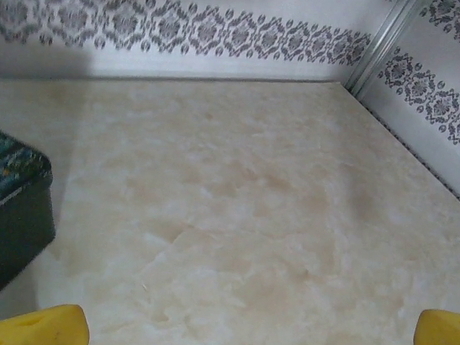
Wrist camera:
[request] whats the distance to the dark painted box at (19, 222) from the gripper fingers
[A] 198 mm [B] 97 mm
[reply] [A]
